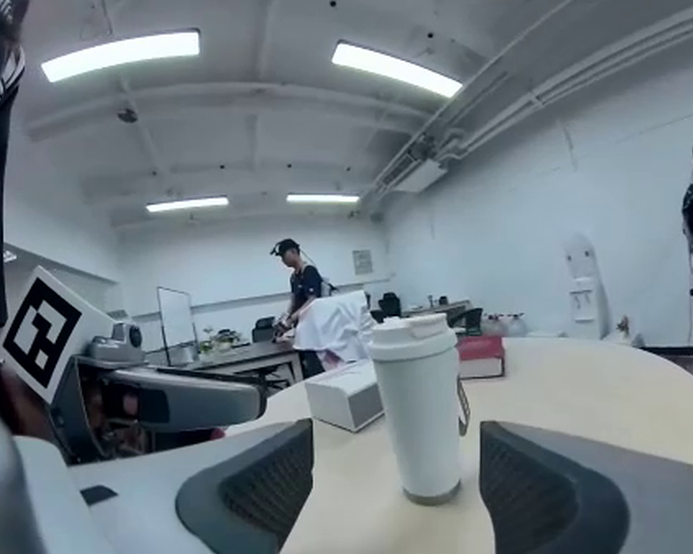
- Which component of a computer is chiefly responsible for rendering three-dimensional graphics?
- The graphics processing unit.
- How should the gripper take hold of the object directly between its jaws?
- It should close gently around the middle of the body and keep the object upright to avoid spilling any contents.
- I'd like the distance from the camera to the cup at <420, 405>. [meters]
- approx. 0.20 m
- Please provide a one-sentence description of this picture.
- A gripper reaches towards items on a pale round table in a white-walled room, while a person in a dark cap stands in the background.
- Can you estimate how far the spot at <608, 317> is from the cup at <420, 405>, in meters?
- approx. 2.99 m
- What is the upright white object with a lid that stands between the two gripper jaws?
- It is a white travel cup.
